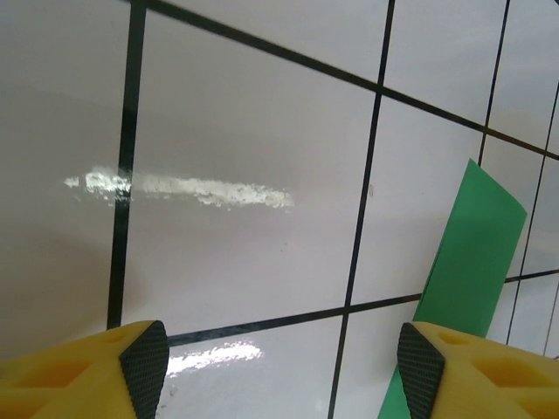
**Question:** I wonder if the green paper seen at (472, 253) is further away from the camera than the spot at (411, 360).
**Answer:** yes

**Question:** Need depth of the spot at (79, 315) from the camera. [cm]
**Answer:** 9.6 cm

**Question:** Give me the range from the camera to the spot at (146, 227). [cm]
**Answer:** 10.3 cm

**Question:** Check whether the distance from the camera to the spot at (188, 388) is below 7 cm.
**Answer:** no

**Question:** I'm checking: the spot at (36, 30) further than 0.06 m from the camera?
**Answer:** yes

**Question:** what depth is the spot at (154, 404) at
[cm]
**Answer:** 8.7 cm

